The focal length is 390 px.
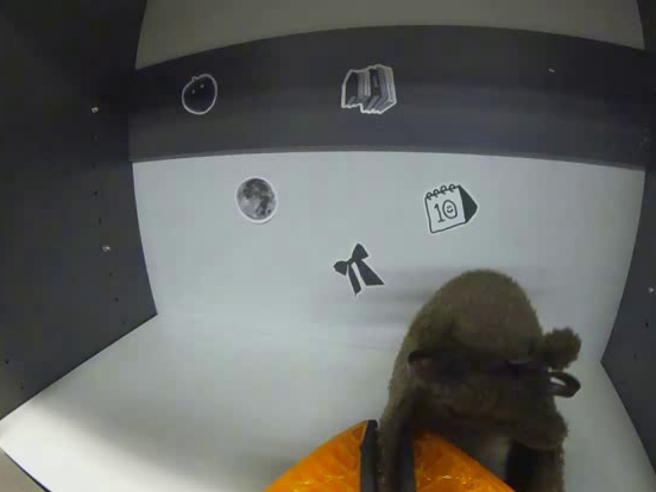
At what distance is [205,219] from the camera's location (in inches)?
14.27

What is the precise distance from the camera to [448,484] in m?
0.086

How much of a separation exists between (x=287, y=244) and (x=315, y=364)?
0.125 metres

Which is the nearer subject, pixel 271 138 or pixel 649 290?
pixel 649 290

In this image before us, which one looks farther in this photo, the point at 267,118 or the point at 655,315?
the point at 267,118

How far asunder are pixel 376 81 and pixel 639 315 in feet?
0.974

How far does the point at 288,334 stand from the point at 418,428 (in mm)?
259

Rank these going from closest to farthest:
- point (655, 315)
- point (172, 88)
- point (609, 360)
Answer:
point (655, 315)
point (609, 360)
point (172, 88)

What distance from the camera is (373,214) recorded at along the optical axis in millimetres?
306

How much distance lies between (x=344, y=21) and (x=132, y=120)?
0.249 meters

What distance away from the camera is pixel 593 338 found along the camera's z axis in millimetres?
269

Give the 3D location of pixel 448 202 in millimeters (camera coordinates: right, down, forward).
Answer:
(93, -39, 282)

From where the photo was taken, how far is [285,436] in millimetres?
232

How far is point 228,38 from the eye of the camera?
11.74 inches

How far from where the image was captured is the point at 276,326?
37.4cm

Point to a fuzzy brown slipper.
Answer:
(486, 364)

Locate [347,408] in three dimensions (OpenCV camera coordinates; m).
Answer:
(0.011, 0.138, 0.261)

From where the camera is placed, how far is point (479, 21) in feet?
0.750
